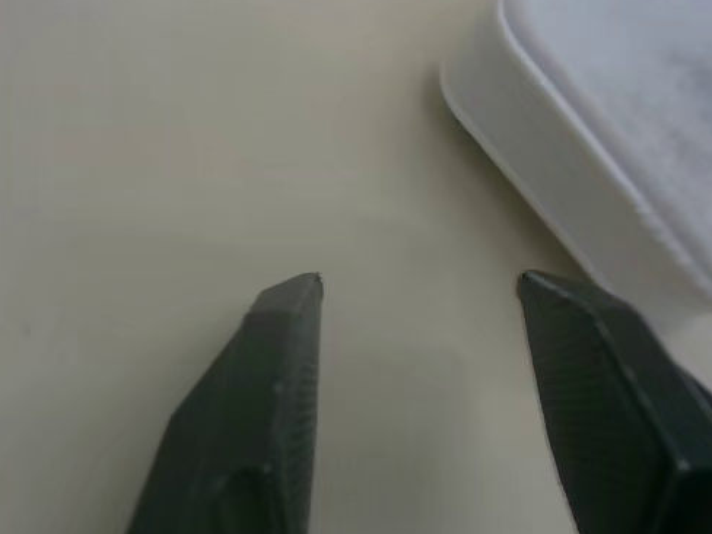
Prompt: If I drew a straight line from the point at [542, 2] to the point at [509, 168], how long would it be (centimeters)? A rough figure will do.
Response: approx. 4 cm

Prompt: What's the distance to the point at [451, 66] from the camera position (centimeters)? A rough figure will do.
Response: approx. 13 cm

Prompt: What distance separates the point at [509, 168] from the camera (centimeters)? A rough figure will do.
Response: approx. 13 cm

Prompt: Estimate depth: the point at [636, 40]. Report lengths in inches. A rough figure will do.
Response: approx. 5 in

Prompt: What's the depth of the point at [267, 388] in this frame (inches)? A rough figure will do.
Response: approx. 3 in

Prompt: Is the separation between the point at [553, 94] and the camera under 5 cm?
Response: no

